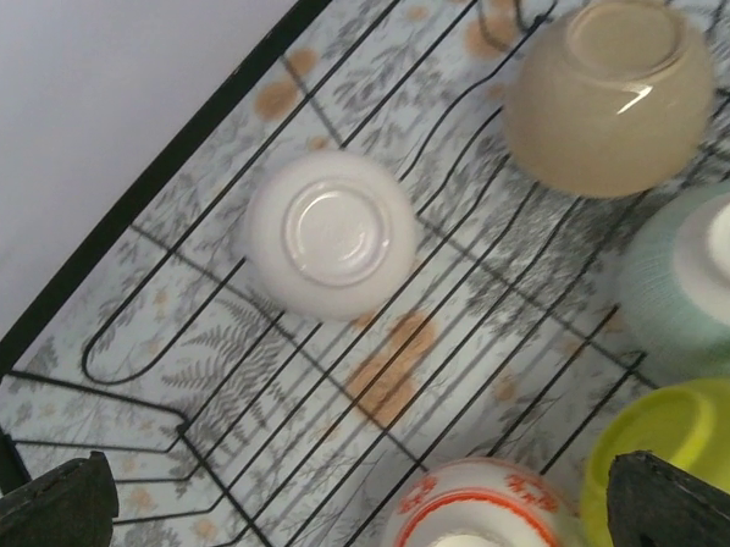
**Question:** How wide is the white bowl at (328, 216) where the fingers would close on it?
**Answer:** about 9.8 cm

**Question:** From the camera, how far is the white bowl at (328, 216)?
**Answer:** about 29.5 cm

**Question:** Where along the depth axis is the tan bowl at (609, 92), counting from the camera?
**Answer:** about 26.2 cm

